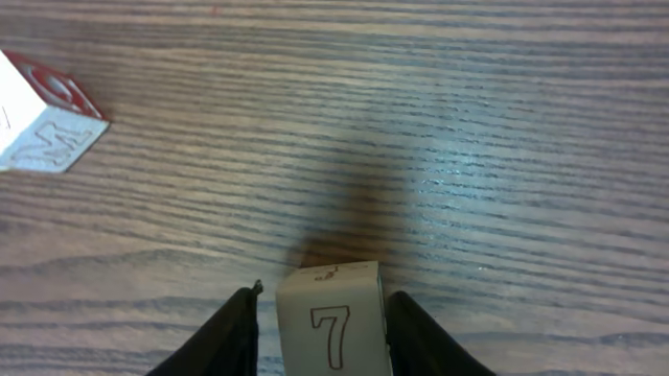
the surface at (x=282, y=294) or the surface at (x=642, y=210) in front = the surface at (x=282, y=294)
the surface at (x=248, y=32) camera depth = 14cm
measured depth of the surface at (x=222, y=235) = 13cm
camera depth of the surface at (x=330, y=113) = 13cm
the surface at (x=642, y=210) / the surface at (x=330, y=113) distance = 11cm
sensor-to-surface at (x=447, y=329) distance = 12cm
direct distance the surface at (x=447, y=329)–the surface at (x=157, y=173) = 13cm
